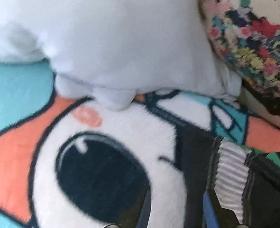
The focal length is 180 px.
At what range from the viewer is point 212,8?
0.16 meters

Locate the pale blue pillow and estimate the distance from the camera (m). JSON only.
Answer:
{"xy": [95, 23], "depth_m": 0.149}

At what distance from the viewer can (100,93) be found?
217 mm

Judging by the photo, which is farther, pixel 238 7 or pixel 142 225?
pixel 238 7

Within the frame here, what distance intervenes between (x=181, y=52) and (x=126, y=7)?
7.6 cm

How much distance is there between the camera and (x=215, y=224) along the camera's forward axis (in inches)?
2.86

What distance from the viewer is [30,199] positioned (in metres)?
0.15

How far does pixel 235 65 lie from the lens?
19.9cm

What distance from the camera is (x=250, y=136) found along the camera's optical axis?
0.24 meters

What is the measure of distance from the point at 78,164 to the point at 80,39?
0.403 ft

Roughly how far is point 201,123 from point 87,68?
0.16m

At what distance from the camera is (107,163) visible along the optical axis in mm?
185

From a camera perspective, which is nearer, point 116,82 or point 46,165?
point 46,165

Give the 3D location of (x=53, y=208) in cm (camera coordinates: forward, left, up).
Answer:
(14.8, 8.9, -8.4)

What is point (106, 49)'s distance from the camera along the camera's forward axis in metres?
0.17

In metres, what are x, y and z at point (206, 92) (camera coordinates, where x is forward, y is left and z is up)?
(0.245, -0.091, 0.032)

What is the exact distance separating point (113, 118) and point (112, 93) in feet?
0.10

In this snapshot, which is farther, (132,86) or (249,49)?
(132,86)

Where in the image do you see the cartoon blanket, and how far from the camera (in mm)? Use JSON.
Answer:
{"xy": [29, 172], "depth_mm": 160}
